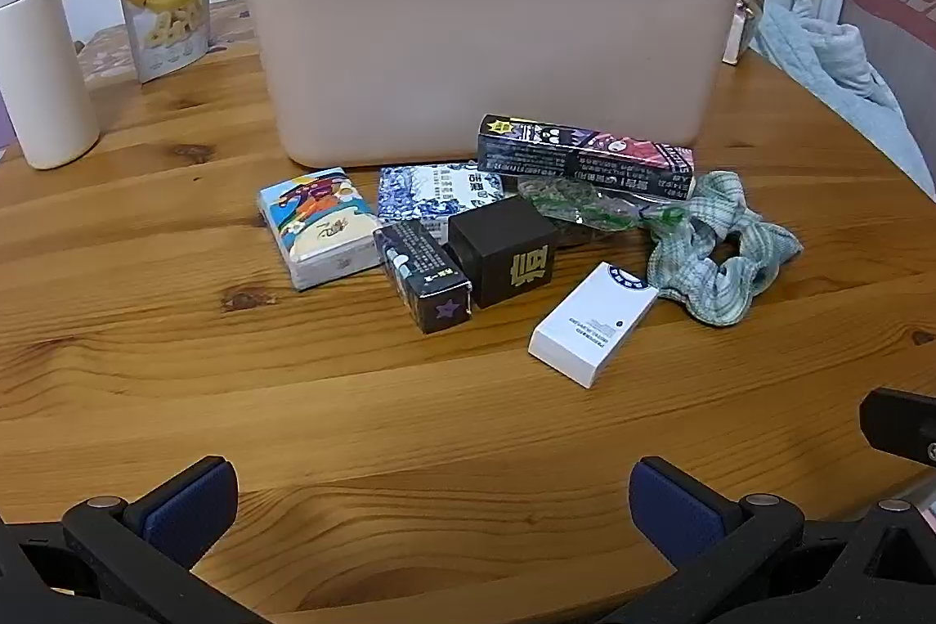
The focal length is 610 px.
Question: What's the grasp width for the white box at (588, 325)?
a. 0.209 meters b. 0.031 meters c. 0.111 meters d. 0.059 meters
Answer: b

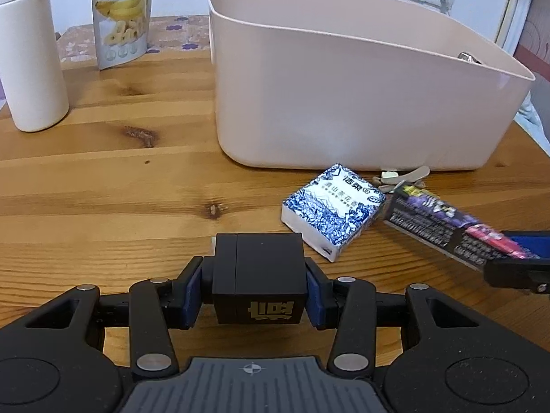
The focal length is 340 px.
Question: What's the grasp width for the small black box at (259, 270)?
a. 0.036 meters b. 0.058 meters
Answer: a

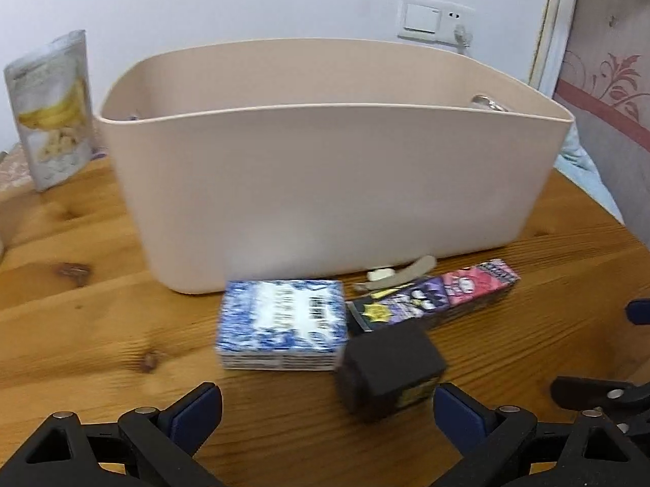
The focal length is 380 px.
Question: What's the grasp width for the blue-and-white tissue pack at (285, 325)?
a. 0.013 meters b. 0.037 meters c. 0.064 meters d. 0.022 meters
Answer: c

